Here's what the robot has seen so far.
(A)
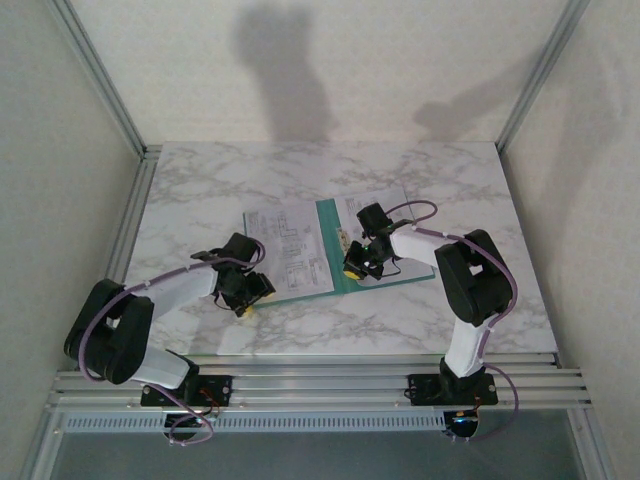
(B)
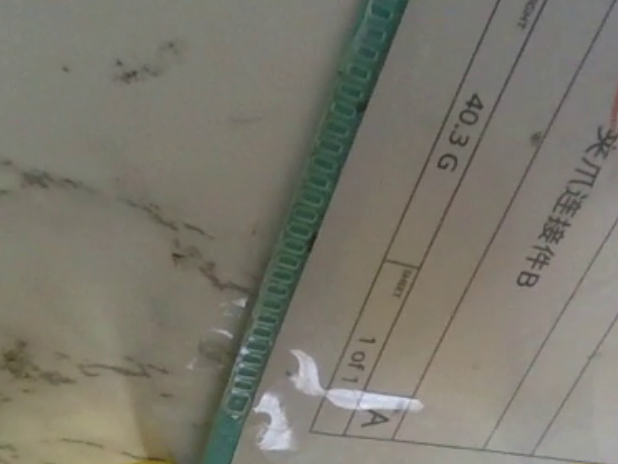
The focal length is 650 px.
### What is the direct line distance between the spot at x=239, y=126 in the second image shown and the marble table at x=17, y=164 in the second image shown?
0.8 inches

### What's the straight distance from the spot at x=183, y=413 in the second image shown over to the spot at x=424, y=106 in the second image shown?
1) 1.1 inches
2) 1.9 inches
2) 1.9 inches

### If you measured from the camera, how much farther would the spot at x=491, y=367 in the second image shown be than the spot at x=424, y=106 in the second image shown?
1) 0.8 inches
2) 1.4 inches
1) 0.8 inches

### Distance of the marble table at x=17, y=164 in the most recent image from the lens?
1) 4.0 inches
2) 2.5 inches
2) 2.5 inches

